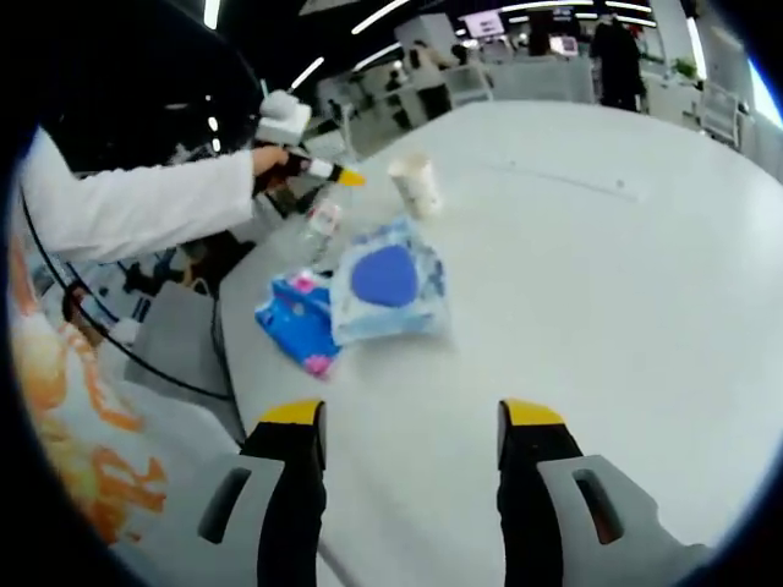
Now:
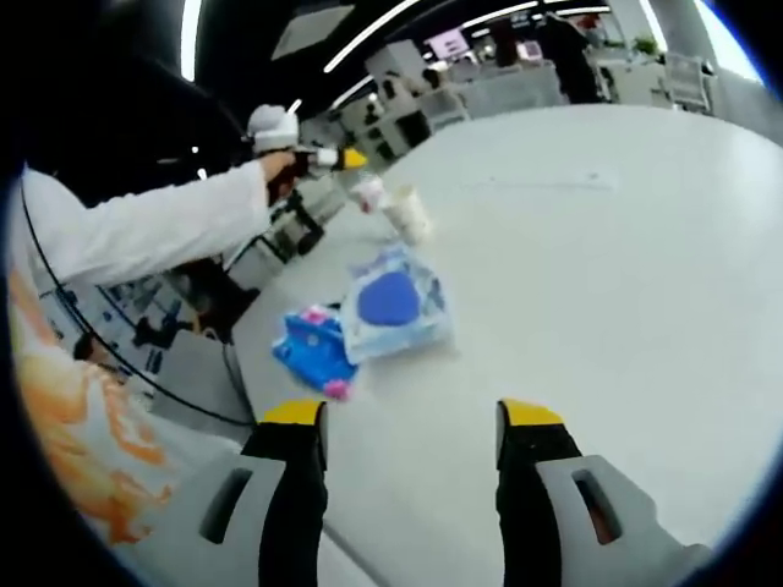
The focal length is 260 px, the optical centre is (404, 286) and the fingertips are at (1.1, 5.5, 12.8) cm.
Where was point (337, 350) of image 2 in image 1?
[322, 324]
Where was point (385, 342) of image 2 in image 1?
[375, 325]
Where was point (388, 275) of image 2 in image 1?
[388, 248]
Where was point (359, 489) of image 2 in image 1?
[343, 481]
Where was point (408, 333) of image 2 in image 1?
[400, 318]
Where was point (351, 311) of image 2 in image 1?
[343, 283]
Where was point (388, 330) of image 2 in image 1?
[380, 311]
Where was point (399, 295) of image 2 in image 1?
[397, 272]
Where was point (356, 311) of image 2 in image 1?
[348, 283]
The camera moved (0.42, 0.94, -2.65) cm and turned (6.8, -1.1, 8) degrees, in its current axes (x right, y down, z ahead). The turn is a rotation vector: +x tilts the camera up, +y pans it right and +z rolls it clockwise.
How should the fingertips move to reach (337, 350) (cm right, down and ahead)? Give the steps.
Same point in image 1: (322, 324)
Lens distortion: too large to triangulate
Depth: about 29.9 cm
Right of the camera: about -8.1 cm
Down from the camera: about 7.7 cm
Offset = (right, down, depth) - fingertips = (-8.1, 7.7, 29.9) - (1.1, 5.5, 12.8) = (-9.2, 2.2, 17.1) cm
If I closed now, would that point be between the fingertips? no
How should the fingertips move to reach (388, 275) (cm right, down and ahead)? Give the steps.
Same point in image 1: (388, 248)
Lens distortion: small
With the camera's turn undone = (388, 248) rotated by (-6.8, 1.1, -8) degrees = (390, 281)
Parallax in y = 281 - 275 = 6 px, too small to triangulate
Depth: about 36.9 cm
Right of the camera = (x - centre x) * depth / focal length = (388 - 404) * 36.9 / 260 = -2.3 cm
Down from the camera = (y - centre y) * depth / focal length = (275 - 286) * 36.9 / 260 = -1.6 cm
Offset = (right, down, depth) - fingertips = (-2.3, -1.6, 36.9) - (1.1, 5.5, 12.8) = (-3.4, -7.1, 24.1) cm
If I closed now, would that point be between the fingertips? no
